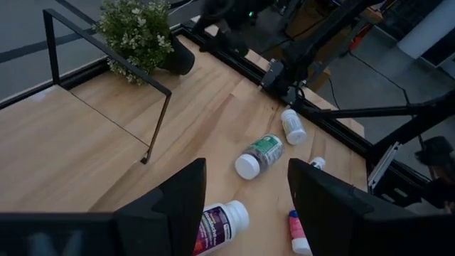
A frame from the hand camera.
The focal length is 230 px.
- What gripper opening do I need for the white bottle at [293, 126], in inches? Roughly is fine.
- 2 in
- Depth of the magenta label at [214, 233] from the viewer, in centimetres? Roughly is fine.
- 33 cm
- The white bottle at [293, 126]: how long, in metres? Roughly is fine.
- 0.11 m
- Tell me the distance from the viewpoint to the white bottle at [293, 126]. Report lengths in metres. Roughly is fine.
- 0.61 m
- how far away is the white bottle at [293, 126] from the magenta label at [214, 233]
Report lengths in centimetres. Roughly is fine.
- 37 cm
